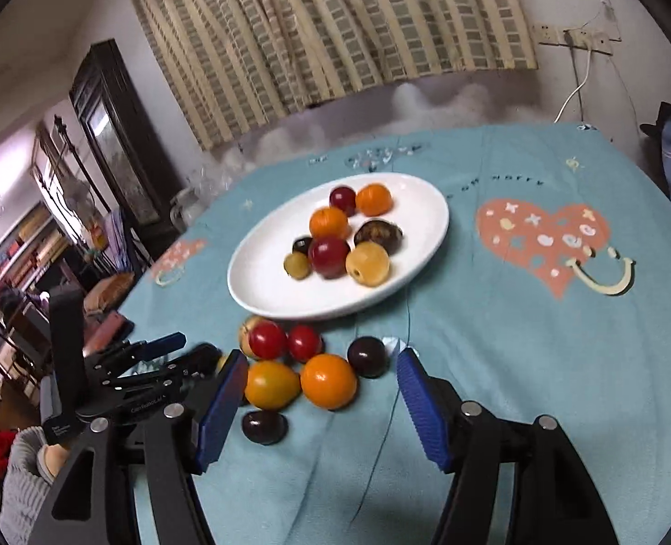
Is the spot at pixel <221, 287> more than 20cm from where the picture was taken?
Yes
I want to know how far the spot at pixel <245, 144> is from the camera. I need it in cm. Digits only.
119.3
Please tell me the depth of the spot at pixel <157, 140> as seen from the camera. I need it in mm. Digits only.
1273
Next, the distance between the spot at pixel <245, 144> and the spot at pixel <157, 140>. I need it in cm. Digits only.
63.5
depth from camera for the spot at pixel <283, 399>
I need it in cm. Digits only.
18.6
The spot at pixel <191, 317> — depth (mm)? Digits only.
324
